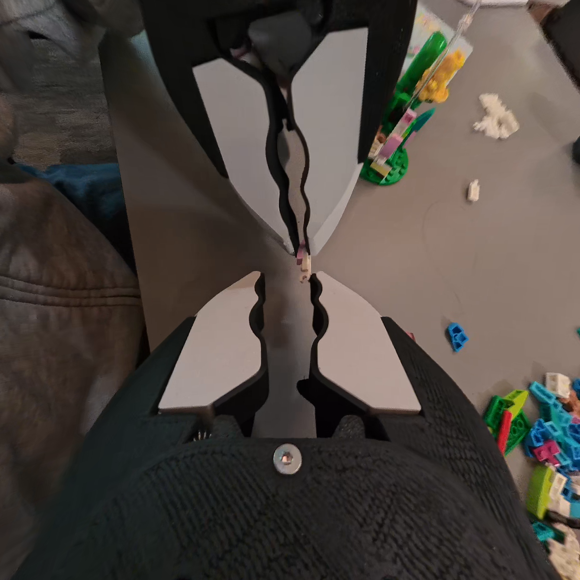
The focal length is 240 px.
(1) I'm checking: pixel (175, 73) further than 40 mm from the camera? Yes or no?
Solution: Yes
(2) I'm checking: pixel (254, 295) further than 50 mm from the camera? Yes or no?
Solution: Yes
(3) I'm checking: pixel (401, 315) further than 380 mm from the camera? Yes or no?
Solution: No
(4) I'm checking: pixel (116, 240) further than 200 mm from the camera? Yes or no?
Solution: Yes
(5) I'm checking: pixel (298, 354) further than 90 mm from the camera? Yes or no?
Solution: Yes
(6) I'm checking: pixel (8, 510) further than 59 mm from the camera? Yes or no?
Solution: Yes
